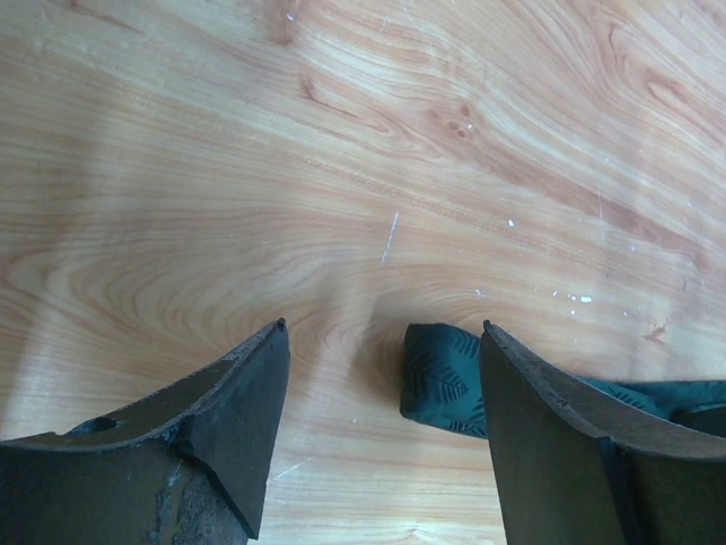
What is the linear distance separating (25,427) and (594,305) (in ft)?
0.863

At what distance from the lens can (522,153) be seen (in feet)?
0.803

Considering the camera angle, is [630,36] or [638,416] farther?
[630,36]

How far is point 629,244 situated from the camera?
0.288 m

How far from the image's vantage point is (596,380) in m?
0.270

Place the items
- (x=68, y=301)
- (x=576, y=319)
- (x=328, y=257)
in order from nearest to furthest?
1. (x=68, y=301)
2. (x=328, y=257)
3. (x=576, y=319)

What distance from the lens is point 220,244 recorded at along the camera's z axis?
173 millimetres

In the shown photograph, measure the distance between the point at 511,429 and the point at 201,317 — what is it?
10.9 cm

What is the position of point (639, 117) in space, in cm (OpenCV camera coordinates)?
(17.2, -9.6, 29.5)

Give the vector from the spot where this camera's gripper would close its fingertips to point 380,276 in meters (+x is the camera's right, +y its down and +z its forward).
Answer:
(0.001, -0.017, 0.055)

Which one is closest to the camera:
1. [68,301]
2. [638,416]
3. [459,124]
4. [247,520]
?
[638,416]

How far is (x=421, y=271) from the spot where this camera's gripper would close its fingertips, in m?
0.070

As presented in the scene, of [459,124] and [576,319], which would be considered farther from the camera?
[576,319]

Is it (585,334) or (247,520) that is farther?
(585,334)

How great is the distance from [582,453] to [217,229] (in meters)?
0.137

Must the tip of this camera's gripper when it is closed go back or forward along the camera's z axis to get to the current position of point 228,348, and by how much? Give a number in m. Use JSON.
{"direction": "forward", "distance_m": 0.025}

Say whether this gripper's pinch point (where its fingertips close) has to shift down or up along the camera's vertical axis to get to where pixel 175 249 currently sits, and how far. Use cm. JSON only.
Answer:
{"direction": "up", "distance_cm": 2.6}

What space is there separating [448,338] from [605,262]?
0.133m

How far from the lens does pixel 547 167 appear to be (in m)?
0.253

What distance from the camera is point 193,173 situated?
169 mm

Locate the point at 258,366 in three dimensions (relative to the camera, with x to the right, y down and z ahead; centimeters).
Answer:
(-2.4, 2.1, 11.2)

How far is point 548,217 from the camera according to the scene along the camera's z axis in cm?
25.4

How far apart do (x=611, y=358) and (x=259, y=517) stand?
0.235 meters

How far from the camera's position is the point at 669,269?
1.015 ft

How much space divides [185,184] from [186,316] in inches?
1.74

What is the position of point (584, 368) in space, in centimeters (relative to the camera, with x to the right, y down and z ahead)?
(12.4, 5.4, 26.7)

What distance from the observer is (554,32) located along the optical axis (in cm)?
25.8
